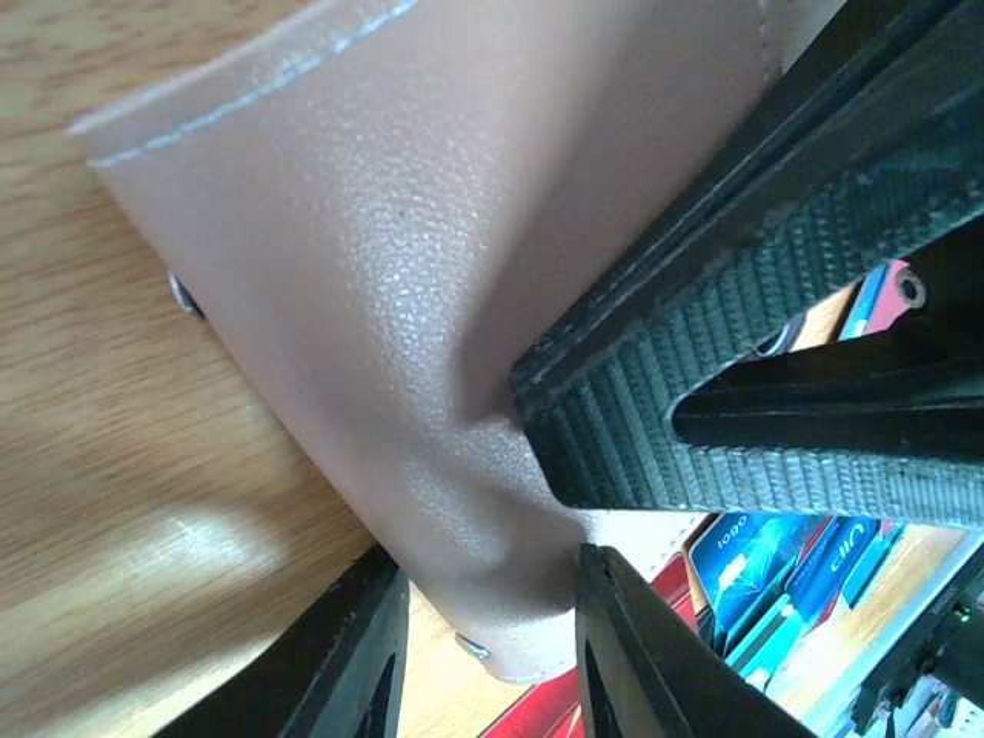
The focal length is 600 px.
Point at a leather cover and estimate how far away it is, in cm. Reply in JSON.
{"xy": [385, 191], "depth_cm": 6.0}
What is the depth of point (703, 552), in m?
0.159
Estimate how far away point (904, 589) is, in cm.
36.7
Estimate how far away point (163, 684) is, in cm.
8.1
